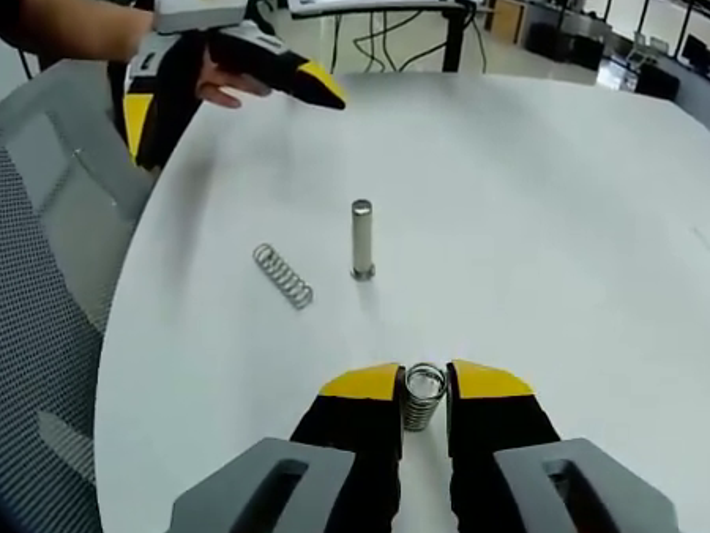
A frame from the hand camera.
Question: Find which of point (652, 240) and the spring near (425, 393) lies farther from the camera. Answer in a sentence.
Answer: Point (652, 240), it's more distant.

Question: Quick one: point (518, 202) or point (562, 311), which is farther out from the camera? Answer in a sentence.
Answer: I think point (518, 202).

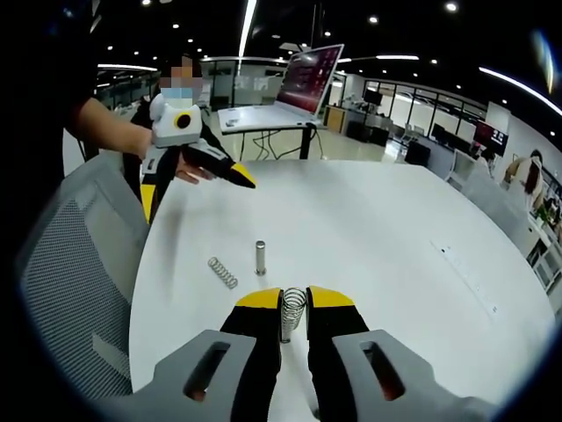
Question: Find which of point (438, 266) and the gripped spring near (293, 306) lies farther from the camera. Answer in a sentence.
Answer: Point (438, 266), it's more distant.

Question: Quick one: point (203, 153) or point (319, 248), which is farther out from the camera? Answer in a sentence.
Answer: I think point (319, 248).

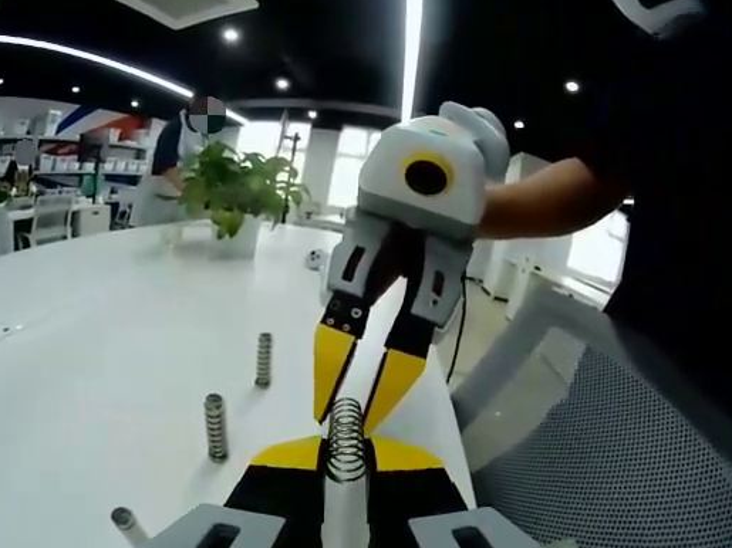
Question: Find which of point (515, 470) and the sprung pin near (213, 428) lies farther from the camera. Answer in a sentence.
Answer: Point (515, 470), it's more distant.

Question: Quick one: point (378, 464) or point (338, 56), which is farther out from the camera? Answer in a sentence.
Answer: I think point (338, 56).

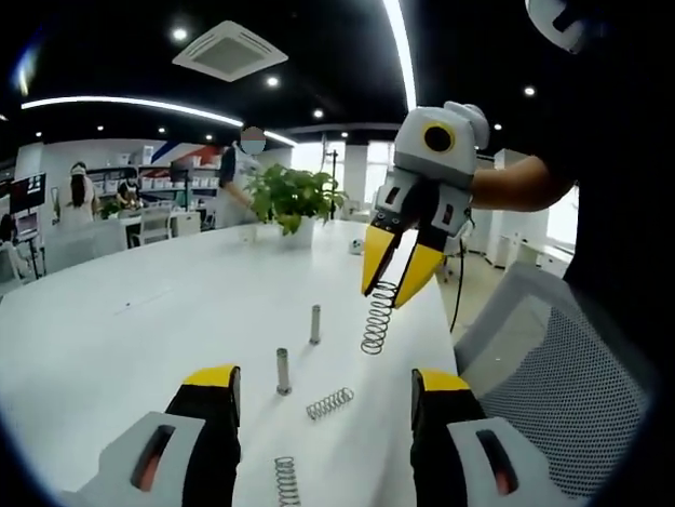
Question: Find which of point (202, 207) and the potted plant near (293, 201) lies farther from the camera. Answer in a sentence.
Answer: Point (202, 207), it's more distant.

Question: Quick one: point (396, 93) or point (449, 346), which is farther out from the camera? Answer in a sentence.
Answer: I think point (396, 93).

